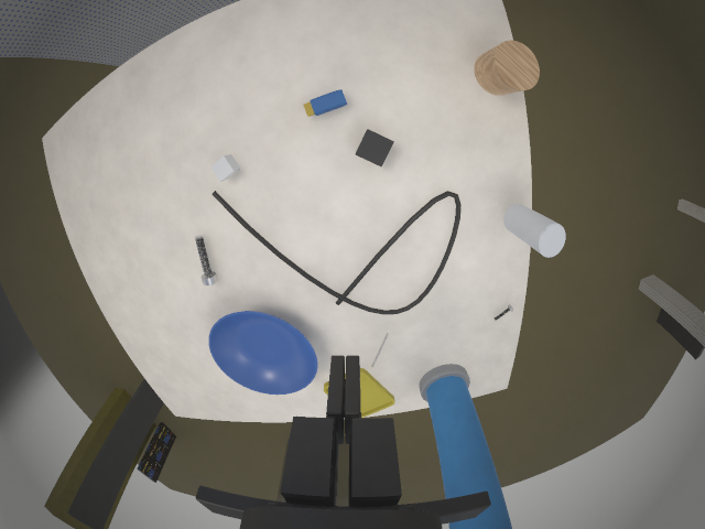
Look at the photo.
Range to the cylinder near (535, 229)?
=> 10.2 inches.
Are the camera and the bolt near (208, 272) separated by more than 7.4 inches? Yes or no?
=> Yes.
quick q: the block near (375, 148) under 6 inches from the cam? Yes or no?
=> No.
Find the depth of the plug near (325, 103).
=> 10.3 inches.
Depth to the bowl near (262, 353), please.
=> 16.7 inches.
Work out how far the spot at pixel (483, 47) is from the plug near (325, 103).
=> 8.0 inches.
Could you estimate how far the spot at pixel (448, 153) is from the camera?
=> 11.7 inches.
